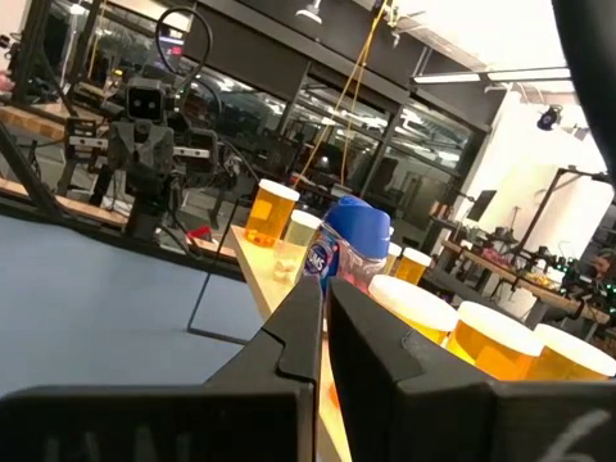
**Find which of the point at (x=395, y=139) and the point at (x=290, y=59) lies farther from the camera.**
point at (x=395, y=139)

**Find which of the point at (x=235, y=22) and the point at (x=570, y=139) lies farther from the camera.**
point at (x=570, y=139)

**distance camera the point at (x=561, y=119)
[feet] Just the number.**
12.8

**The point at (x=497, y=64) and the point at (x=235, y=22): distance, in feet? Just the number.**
8.7

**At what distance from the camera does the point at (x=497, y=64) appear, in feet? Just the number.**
13.1

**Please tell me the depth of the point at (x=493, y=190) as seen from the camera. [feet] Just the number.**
13.0

